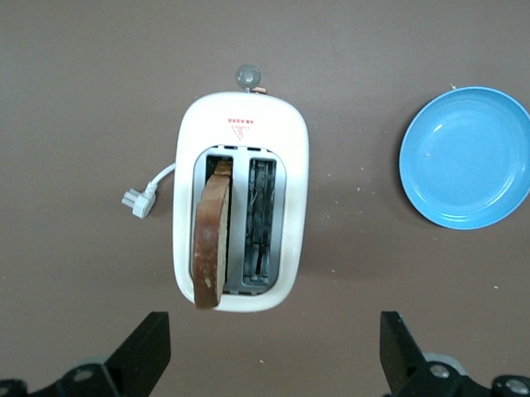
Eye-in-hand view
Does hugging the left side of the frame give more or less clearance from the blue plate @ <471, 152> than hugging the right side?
more

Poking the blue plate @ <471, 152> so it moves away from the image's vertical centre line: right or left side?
left

